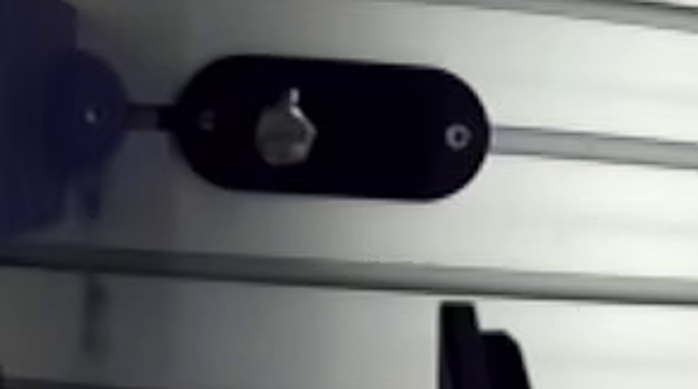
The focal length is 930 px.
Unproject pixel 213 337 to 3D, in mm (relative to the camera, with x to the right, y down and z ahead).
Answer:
(-47, 50, 319)

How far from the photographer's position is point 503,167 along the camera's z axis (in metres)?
0.318

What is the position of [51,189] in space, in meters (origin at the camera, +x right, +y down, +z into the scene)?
(-0.098, -0.002, 0.296)

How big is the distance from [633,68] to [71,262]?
0.212m

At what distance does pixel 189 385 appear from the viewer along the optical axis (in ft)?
1.045

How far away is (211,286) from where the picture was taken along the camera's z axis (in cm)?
31.8

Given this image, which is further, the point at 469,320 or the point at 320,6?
the point at 320,6

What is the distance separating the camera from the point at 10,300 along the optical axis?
1.038 ft

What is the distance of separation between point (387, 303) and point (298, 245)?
1.45 inches

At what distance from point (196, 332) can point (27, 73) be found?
0.357ft

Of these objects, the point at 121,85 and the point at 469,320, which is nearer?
the point at 469,320

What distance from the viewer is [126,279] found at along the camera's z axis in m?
0.317

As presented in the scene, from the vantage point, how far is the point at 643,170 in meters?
0.320

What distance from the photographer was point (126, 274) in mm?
318

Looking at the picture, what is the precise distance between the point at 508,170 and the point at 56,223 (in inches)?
6.25

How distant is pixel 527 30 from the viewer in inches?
12.44

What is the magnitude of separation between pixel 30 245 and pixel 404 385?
0.467ft

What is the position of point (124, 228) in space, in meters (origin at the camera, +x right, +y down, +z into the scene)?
(-0.078, 0.011, 0.316)

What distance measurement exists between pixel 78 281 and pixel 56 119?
0.193 feet

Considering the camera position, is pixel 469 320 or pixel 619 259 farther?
pixel 619 259

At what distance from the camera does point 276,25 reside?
1.031 feet
